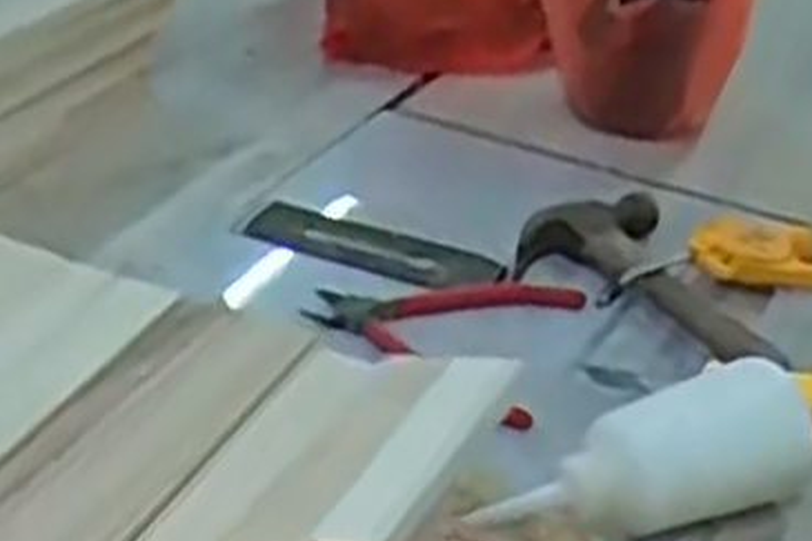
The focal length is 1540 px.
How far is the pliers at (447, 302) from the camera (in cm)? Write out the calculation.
Edge pixels: (309, 316), (531, 414)
Physical size across the line of sight ~ 12.7 cm
Apparent size = sqrt((531 - 309)**2 + (414 - 316)**2) = 243 px
Distance from the camera = focal length * physical size / apparent size = 1540 * 12.7 / 243 = 80.5 cm
